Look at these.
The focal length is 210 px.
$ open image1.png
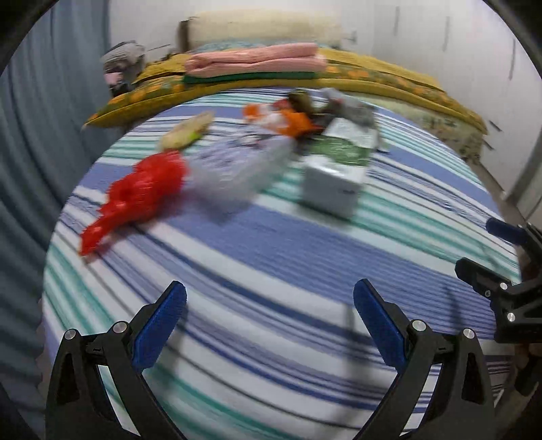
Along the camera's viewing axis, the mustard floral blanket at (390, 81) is forty-six centimetres out.
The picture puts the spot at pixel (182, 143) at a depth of twenty-two centimetres.
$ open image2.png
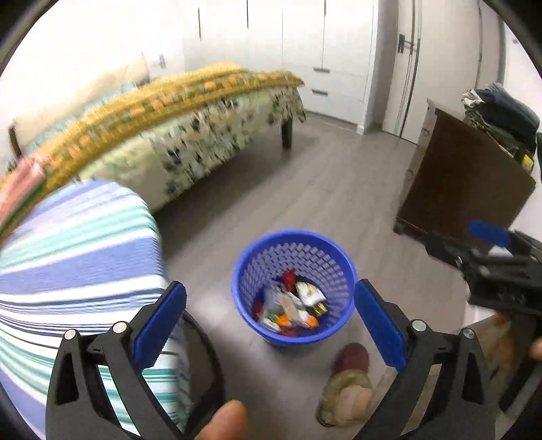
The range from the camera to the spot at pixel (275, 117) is ninety-four centimetres.
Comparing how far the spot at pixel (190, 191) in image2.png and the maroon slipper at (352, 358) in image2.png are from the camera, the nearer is the maroon slipper at (352, 358) in image2.png.
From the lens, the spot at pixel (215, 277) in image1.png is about thirteen centimetres away.
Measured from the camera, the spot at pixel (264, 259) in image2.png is fifty centimetres away.
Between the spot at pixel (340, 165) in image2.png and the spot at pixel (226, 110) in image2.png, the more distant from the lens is the spot at pixel (340, 165) in image2.png.
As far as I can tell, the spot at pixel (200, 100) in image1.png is thirty-seven centimetres from the camera.
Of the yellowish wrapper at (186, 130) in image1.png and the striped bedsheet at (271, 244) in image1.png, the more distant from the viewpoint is the yellowish wrapper.
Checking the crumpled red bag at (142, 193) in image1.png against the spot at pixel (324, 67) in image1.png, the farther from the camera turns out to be the spot at pixel (324, 67) in image1.png.
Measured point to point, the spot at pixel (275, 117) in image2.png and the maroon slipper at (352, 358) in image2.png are one hundred five centimetres apart.
